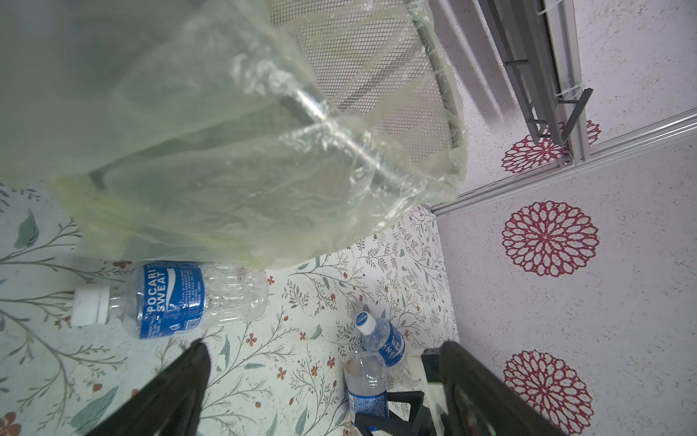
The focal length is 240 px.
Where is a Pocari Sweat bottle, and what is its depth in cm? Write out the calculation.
Location: (364, 368)
Opposite edges: (347, 389), (386, 384)
Apparent span = sqrt((386 - 347)^2 + (389 - 384)^2) = 39 px
Physical span ≈ 5.8 cm
Distance from the camera = focal length * physical span / apparent span = 240 * 5.8 / 39 = 35.7 cm
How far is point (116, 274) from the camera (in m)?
0.24
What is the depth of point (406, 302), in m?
0.56
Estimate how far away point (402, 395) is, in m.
0.36
